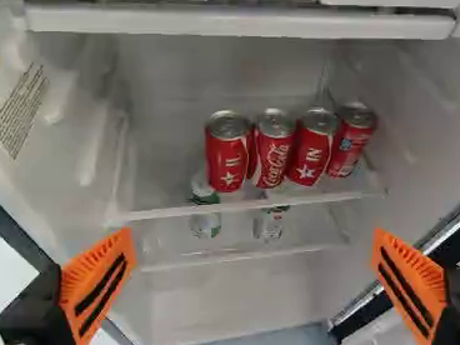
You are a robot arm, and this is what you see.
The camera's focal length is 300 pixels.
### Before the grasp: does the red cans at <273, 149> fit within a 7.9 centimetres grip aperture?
Yes.

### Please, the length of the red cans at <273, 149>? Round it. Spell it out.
Eleven centimetres.

